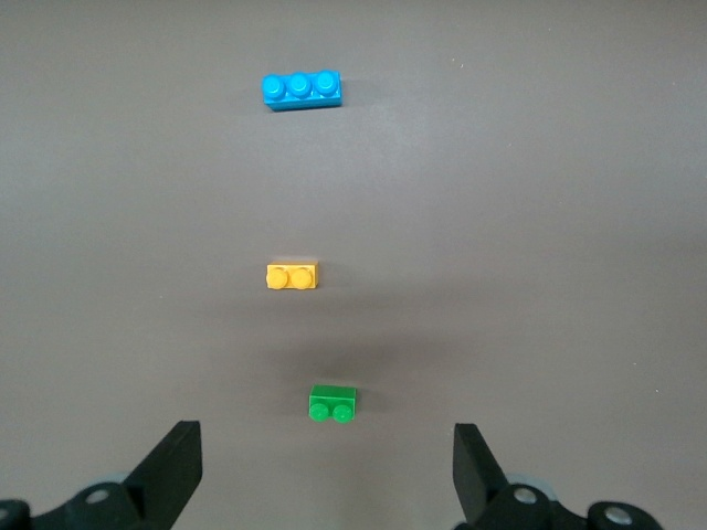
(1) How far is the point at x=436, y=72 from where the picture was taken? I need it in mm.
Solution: Approximately 549mm.
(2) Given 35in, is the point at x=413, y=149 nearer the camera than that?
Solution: yes
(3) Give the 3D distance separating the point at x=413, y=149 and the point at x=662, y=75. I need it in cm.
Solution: roughly 33.0cm
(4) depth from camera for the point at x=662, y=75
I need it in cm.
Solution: Somewhere near 54.5cm.
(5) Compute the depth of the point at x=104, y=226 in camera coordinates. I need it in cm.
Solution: Close to 58.9cm.
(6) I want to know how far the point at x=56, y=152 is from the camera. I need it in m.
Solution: Roughly 0.574m.
